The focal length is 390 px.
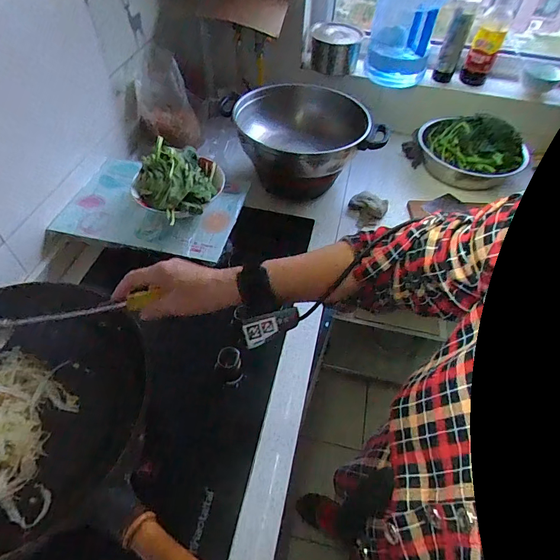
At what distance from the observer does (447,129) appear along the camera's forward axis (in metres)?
1.053

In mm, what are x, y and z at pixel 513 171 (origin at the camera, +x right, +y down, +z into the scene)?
(596, -276, 991)

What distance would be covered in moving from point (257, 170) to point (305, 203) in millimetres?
144

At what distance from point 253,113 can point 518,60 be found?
767 millimetres

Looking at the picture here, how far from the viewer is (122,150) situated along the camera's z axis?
94.5 centimetres

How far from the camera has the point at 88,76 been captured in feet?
2.717

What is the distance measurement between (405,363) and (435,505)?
119.8cm

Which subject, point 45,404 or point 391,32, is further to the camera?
point 391,32

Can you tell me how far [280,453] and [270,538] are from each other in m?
0.112

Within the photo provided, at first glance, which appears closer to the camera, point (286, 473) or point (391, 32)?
point (286, 473)

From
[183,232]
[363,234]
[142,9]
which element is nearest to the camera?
[363,234]

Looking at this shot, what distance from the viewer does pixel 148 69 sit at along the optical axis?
36.60 inches

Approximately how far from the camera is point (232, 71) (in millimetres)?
1237

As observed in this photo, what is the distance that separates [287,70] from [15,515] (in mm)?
1260

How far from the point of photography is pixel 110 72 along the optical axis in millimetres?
879

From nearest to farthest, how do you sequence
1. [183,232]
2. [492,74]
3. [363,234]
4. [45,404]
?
[363,234], [45,404], [183,232], [492,74]

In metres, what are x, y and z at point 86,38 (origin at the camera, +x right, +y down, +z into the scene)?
(-0.394, -0.491, 0.788)

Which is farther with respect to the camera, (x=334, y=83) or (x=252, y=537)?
(x=334, y=83)

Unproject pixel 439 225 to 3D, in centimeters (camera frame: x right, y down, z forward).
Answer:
(15.9, -5.5, 38.8)

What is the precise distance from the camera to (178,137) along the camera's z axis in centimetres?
103.6

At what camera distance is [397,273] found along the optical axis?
0.413 meters

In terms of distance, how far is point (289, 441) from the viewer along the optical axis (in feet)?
2.015

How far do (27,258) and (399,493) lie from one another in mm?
732
